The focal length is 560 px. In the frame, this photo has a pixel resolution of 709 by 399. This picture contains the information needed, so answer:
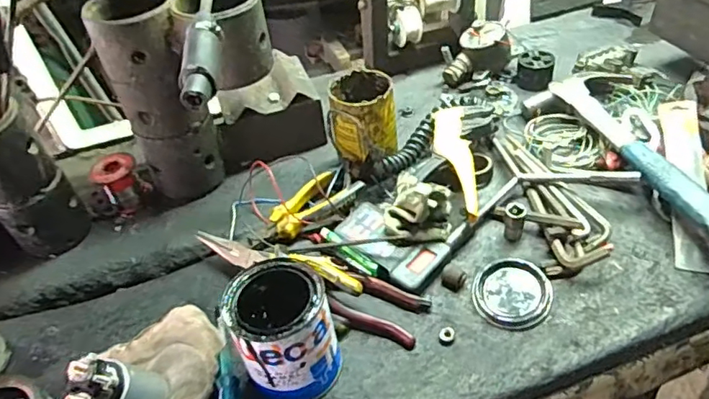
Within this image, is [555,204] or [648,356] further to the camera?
[555,204]

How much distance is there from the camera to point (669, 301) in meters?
0.52

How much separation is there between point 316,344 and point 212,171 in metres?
0.32

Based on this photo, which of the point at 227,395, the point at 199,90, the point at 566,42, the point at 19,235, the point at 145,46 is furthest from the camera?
the point at 566,42

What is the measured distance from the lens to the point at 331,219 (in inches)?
25.32

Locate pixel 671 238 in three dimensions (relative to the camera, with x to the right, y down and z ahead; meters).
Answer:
(0.334, 0.041, 0.571)

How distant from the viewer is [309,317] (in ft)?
1.46

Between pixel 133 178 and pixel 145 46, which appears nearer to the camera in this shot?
pixel 145 46

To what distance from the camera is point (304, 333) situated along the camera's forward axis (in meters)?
0.44

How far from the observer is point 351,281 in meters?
0.55

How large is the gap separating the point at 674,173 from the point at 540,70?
0.28 metres

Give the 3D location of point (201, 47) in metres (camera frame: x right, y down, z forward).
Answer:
(-0.127, -0.127, 0.474)

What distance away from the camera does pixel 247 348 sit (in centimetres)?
44.2

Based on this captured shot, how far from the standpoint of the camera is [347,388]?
0.50m

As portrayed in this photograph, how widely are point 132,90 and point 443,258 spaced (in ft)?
1.21

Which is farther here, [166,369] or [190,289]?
[190,289]

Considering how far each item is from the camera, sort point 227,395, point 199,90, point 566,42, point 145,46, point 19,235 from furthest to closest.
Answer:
point 566,42
point 19,235
point 145,46
point 227,395
point 199,90

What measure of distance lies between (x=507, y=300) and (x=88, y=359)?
0.37m

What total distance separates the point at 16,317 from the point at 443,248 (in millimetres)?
456

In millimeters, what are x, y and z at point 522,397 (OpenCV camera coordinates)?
(149, 174, 484)

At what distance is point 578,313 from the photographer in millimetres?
527

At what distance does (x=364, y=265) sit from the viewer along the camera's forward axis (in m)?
0.58

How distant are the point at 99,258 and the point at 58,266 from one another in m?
0.04
